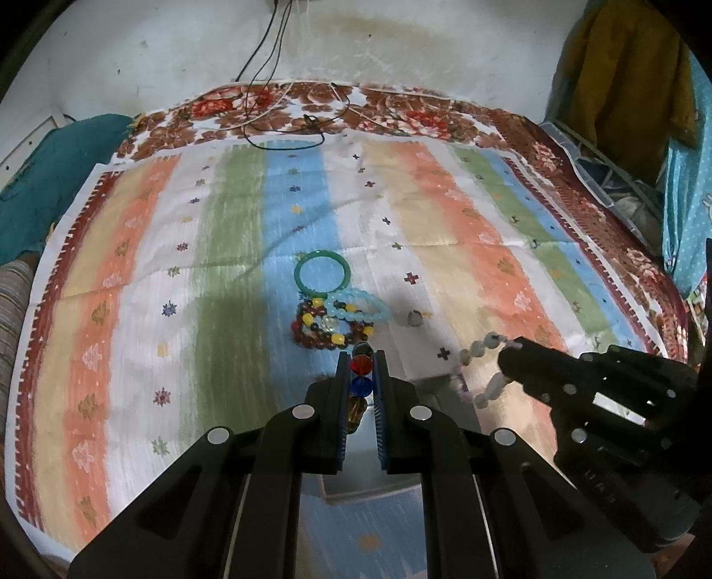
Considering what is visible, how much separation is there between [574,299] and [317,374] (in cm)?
48.6

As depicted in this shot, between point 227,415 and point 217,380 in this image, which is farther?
point 217,380

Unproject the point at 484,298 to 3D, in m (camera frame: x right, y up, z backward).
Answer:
(0.184, -0.007, -0.378)

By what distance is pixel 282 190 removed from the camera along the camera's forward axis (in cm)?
45.5

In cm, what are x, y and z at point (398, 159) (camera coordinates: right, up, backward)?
(8.7, 31.4, -58.3)

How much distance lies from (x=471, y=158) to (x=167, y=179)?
30.61 inches

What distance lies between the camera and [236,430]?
0.224m

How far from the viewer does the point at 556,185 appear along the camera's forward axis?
2.453 ft

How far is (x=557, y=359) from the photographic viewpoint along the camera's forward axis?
114 mm

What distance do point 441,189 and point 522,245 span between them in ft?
0.679

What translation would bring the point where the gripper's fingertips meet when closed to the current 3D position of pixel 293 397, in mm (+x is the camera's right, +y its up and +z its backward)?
(-69, -71, -130)

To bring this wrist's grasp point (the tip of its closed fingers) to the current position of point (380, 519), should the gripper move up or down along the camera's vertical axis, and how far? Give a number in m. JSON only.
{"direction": "down", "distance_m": 0.177}

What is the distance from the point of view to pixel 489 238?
0.462 meters

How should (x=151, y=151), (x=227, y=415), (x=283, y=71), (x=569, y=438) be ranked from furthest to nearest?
(x=283, y=71)
(x=151, y=151)
(x=227, y=415)
(x=569, y=438)

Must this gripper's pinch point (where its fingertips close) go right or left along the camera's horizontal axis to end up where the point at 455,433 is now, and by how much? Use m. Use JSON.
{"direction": "right", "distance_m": 0.026}

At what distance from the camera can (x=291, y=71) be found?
659 mm

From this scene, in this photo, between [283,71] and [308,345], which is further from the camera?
[283,71]

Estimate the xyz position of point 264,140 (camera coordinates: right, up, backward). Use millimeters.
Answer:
(-235, 375, -565)

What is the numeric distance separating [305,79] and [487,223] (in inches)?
29.54

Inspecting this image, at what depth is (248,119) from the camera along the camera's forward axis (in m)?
0.610

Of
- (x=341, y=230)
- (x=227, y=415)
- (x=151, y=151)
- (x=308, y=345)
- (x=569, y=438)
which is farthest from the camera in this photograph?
(x=151, y=151)

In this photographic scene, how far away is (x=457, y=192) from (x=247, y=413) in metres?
0.560

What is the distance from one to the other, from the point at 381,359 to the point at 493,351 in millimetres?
270

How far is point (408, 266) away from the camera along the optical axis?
38.5cm

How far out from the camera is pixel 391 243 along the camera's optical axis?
40.6cm

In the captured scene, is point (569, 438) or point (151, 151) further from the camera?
point (151, 151)

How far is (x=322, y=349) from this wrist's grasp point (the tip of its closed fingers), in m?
0.177
